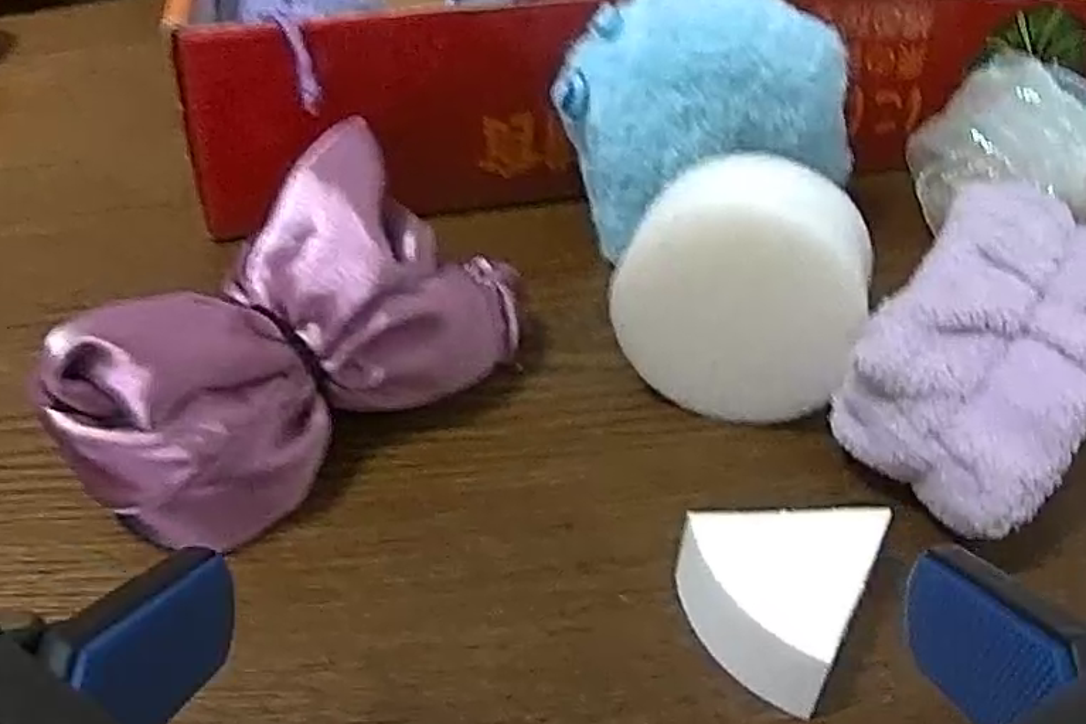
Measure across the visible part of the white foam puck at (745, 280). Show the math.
True span: about 6.4 cm
Opposite edges: (694, 411), (792, 162)
Span in pixels = sqrt((792 - 694)^2 + (411 - 162)^2) = 268 px
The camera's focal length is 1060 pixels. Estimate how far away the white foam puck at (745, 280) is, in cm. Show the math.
Distance = focal length * true span / span in pixels = 1060 * 6.4 / 268 = 25.3 cm
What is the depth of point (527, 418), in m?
0.260
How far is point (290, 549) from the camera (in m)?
0.222
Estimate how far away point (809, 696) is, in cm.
18.7
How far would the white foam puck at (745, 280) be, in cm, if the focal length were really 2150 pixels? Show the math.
Distance = focal length * true span / span in pixels = 2150 * 6.4 / 268 = 51.3 cm
